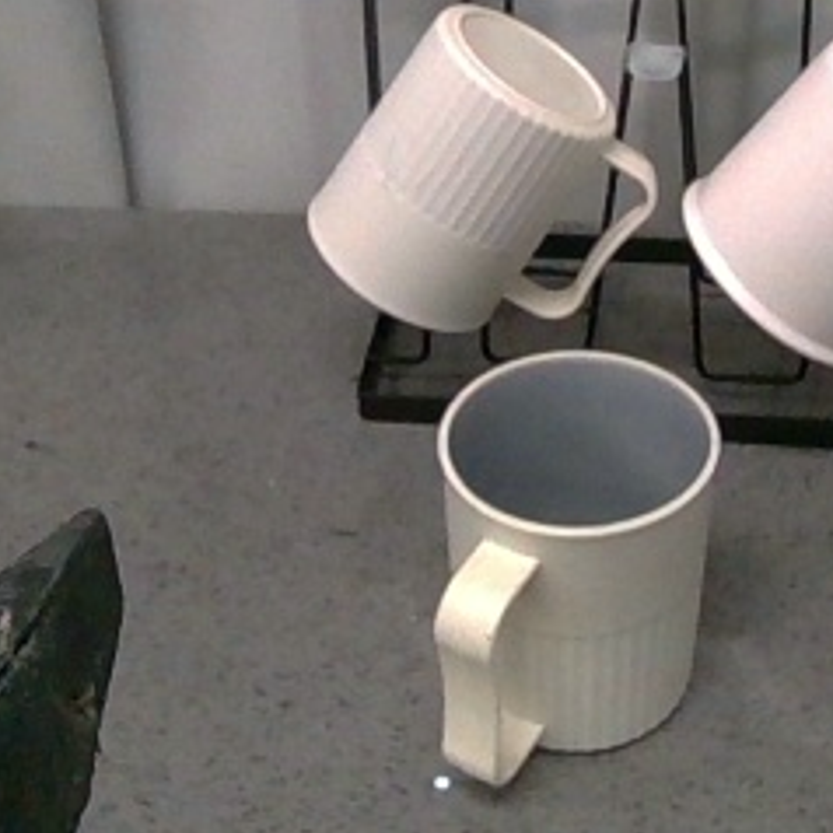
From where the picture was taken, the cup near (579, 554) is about 15 in away.
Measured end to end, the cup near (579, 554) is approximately 5 in.
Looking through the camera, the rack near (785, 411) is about 22 in away.
